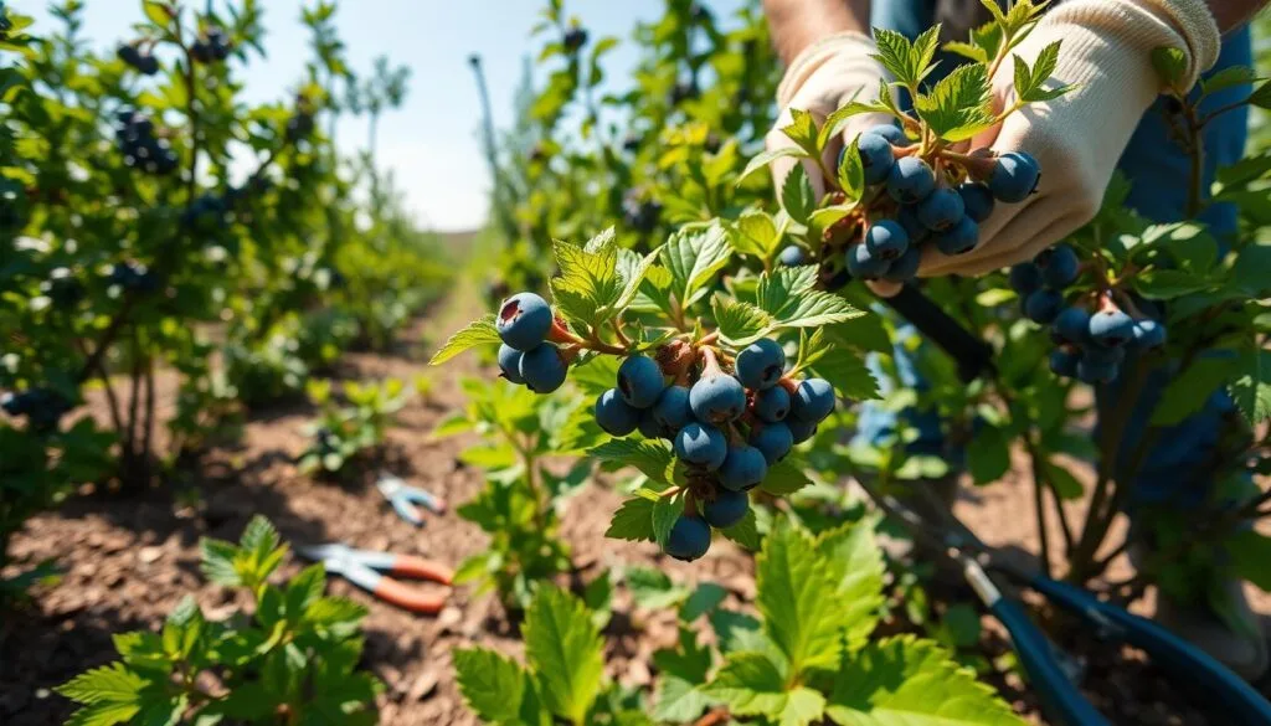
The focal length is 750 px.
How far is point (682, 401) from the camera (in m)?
0.263
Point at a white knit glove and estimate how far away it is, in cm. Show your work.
Location: (826, 97)
Opposite edges: (778, 197), (859, 34)
Apparent size = sqrt((859 - 778)**2 + (197 - 34)**2) = 182 px
True size ~ 10.0 cm
Distance from the camera = focal length * true size / apparent size = 750 * 10.0 / 182 = 41.2 cm
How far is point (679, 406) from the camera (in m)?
0.262
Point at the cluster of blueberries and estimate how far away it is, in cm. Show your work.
Location: (920, 207)
Opposite edges: (788, 263), (1035, 161)
Apparent size = sqrt((1035 - 788)**2 + (263 - 161)**2) = 267 px
True size ~ 11.0 cm
Distance from the camera = focal length * true size / apparent size = 750 * 11.0 / 267 = 30.9 cm
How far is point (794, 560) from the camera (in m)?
0.408
